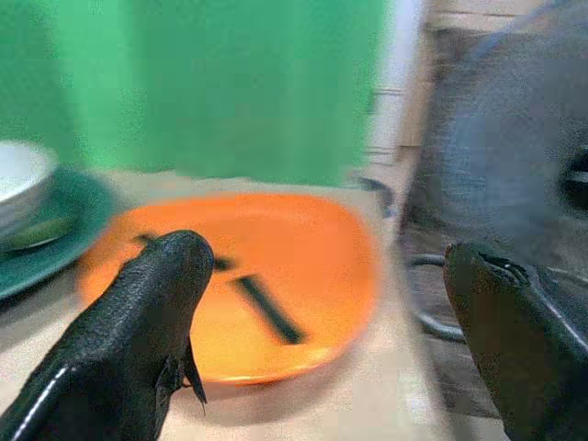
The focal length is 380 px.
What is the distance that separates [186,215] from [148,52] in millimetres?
171

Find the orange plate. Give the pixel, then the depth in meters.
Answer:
(276, 265), 0.310 meters

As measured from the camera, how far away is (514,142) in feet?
1.712

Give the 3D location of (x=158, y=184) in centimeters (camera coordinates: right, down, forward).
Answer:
(-16.2, -4.1, 43.6)

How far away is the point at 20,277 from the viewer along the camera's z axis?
24.5 cm

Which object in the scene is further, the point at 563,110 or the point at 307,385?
the point at 563,110

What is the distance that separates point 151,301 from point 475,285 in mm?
69

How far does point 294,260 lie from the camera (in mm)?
317

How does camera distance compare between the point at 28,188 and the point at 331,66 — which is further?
the point at 331,66

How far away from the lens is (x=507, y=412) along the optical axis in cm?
7.4

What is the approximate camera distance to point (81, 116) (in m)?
0.414

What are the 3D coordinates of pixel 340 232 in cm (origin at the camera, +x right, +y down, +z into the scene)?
(4.0, 1.2, 34.6)

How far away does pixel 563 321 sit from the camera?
62 mm

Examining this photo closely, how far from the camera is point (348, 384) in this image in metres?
0.222

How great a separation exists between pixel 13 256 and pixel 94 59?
0.218 metres

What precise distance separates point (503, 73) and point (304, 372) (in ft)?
1.654

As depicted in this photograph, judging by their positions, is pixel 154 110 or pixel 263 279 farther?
pixel 154 110

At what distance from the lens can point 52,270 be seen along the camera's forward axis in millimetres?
250
